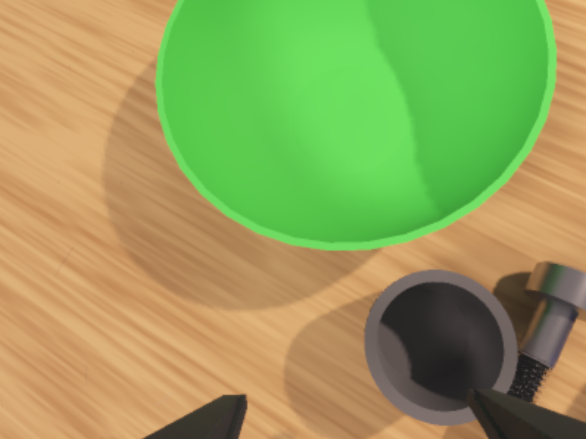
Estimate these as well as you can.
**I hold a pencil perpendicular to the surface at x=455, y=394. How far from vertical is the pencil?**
88 deg.

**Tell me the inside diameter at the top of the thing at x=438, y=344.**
4.8 cm.

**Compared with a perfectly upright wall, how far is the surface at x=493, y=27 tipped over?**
23 deg.

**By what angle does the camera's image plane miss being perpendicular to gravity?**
16 deg.

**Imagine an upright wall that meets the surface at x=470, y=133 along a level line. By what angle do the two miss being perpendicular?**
47 deg.

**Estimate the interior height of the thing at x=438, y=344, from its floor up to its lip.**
3.7 cm.

